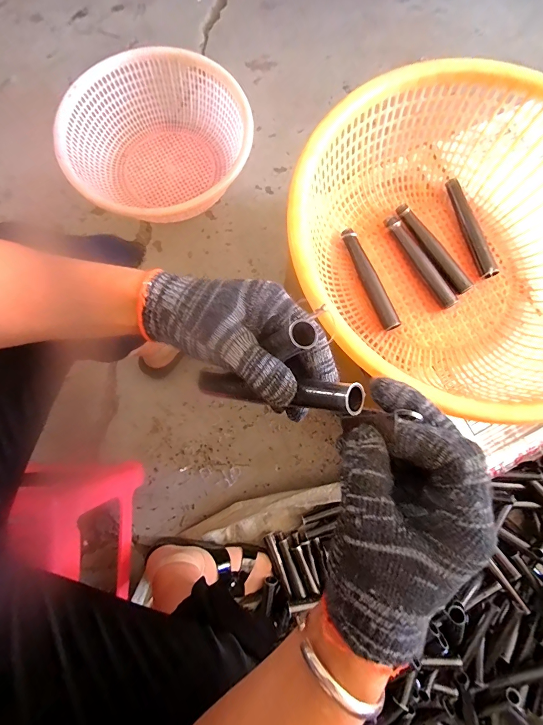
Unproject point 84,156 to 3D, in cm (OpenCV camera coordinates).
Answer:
(-41.8, -46.0, 77.0)

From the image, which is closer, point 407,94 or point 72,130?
point 407,94

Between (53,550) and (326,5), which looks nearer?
(53,550)

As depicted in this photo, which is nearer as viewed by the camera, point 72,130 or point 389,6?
point 72,130

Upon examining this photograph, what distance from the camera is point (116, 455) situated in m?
0.700

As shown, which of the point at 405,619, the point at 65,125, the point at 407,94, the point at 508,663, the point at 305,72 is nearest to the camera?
the point at 405,619

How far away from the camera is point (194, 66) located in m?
0.779

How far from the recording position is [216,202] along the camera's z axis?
0.812 meters

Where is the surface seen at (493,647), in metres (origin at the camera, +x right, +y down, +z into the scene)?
(0.386, 0.496, 0.600)

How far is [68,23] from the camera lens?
35.66 inches

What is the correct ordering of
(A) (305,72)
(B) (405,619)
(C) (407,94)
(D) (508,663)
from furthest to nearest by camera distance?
(A) (305,72) → (D) (508,663) → (C) (407,94) → (B) (405,619)

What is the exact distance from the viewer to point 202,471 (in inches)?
27.83

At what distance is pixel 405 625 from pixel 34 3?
149.4cm

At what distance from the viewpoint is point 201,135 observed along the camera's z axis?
846 millimetres

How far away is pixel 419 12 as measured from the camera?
91.4cm

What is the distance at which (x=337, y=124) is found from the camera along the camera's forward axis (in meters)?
0.383

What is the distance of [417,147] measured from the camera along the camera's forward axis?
1.547ft

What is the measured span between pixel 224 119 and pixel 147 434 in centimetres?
74.1

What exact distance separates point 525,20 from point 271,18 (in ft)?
2.210

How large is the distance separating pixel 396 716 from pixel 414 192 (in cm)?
82.3

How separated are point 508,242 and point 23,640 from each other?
0.736 meters

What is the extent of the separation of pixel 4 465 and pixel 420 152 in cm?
66.2

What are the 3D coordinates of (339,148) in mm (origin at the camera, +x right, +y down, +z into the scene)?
(81, -255, 409)
